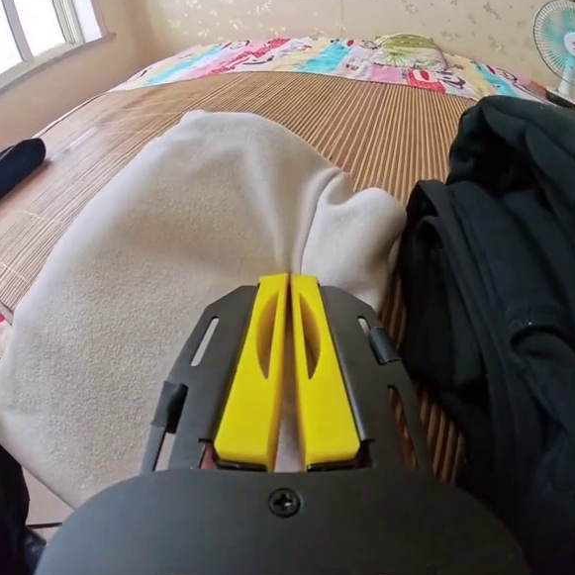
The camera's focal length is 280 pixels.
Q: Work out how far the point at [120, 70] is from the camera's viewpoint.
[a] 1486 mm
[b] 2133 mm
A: a
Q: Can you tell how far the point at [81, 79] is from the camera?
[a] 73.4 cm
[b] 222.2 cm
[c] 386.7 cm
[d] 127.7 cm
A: d
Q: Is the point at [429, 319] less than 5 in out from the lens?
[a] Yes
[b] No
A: b
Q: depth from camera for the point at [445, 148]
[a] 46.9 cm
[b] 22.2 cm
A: a
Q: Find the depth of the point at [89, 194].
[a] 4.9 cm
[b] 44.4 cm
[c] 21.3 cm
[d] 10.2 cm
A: b
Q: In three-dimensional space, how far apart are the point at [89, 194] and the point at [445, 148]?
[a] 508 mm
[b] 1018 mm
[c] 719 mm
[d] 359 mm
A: c
